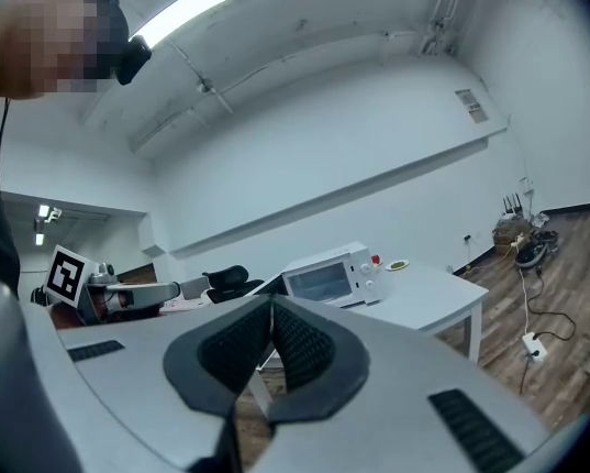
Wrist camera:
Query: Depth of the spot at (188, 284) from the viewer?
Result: The camera depth at the spot at (188, 284) is 1.92 m.
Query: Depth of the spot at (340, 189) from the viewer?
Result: The camera depth at the spot at (340, 189) is 1.74 m.
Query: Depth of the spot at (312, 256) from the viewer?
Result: The camera depth at the spot at (312, 256) is 1.00 m.
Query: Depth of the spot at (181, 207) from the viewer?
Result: The camera depth at the spot at (181, 207) is 2.01 m.
